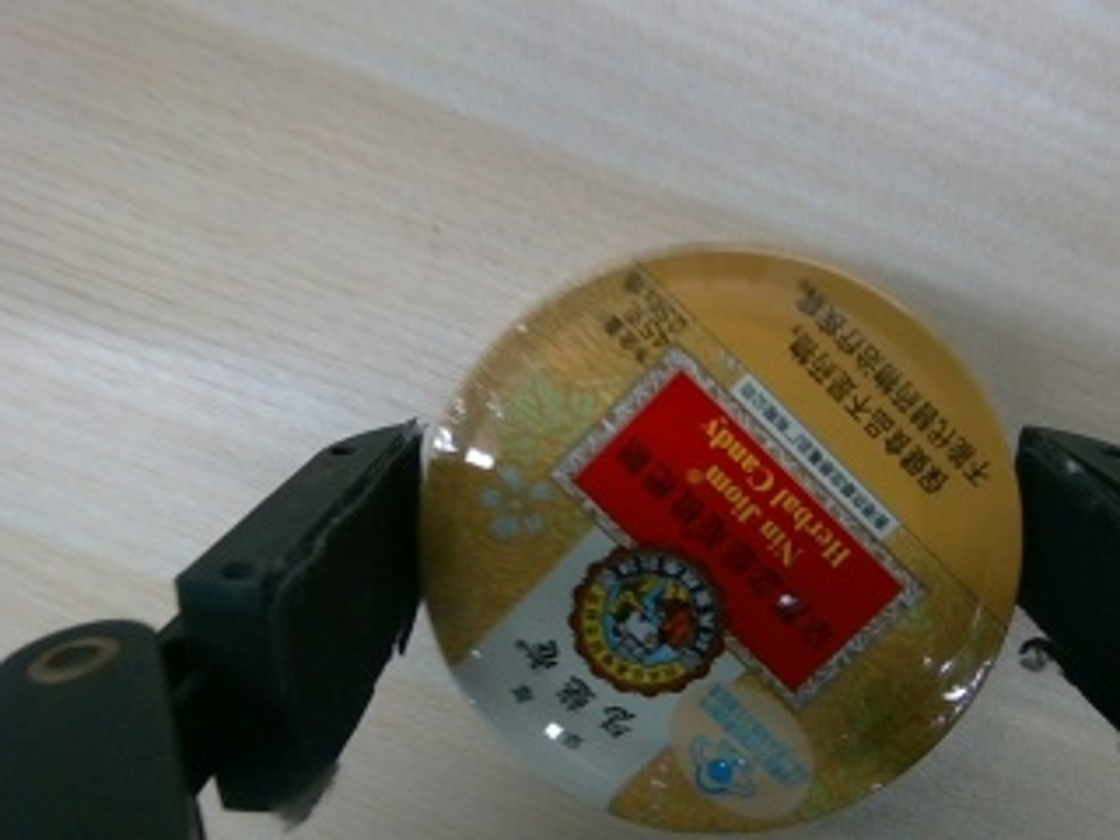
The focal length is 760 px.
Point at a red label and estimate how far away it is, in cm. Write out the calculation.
Pixel: (684, 481)
Endpoints: (628, 425), (846, 638)
Apparent size = √((846 − 628)² + (638 − 425)²) = 305 px
Real size ≈ 3.6 cm
Distance = focal length × real size / apparent size = 760 × 3.6 / 305 = 9.0 cm
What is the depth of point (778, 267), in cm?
8.5
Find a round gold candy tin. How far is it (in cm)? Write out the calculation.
Pixel: (719, 519)
Endpoints: (425, 542), (1020, 542)
Apparent size = 1020 − 425 = 595 px
Real size ≈ 6.6 cm
Distance = focal length × real size / apparent size = 760 × 6.6 / 595 = 8.4 cm
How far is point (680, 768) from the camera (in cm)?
9.1
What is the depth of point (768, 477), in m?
0.087
